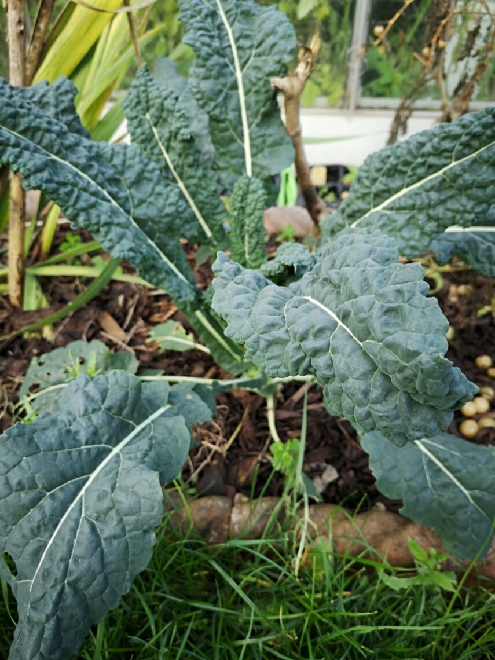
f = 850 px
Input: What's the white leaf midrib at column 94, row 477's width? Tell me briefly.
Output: It measures about 0.5 cm.
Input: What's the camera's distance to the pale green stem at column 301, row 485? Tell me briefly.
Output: Its depth is about 80.8 cm.
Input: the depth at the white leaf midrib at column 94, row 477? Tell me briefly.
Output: The white leaf midrib at column 94, row 477 sits about 70.4 cm away.
